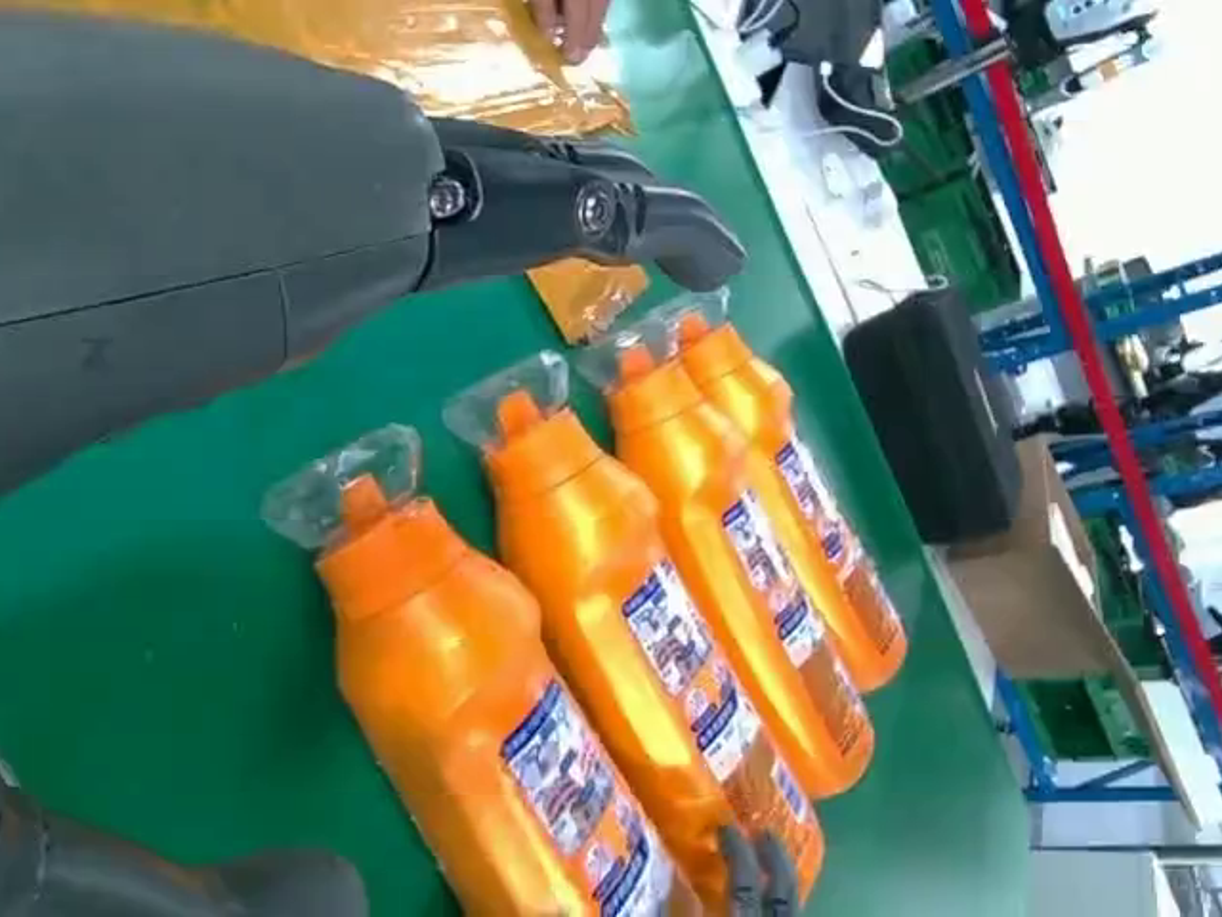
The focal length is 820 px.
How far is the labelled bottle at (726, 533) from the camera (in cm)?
46.6
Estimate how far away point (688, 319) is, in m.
0.483
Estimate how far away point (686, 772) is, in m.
0.350
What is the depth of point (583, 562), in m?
0.347
